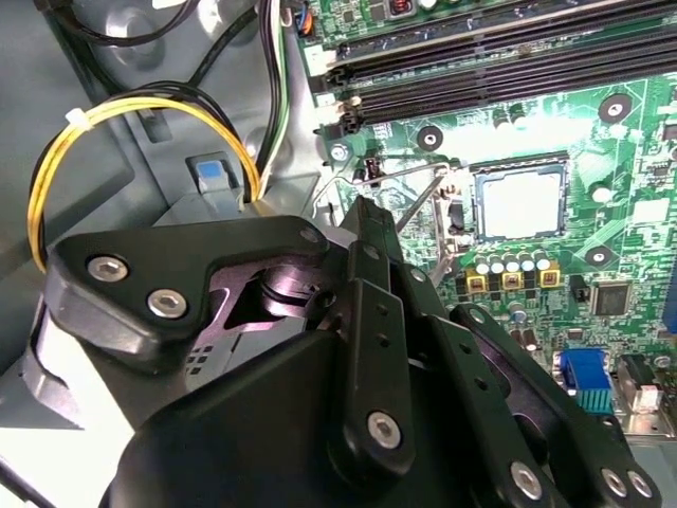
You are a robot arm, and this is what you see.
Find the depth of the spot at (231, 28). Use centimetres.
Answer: 18.4 centimeters.
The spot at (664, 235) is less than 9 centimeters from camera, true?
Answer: No.
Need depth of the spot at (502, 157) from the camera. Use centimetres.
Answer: 18.8 centimeters.
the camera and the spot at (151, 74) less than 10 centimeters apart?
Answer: No.
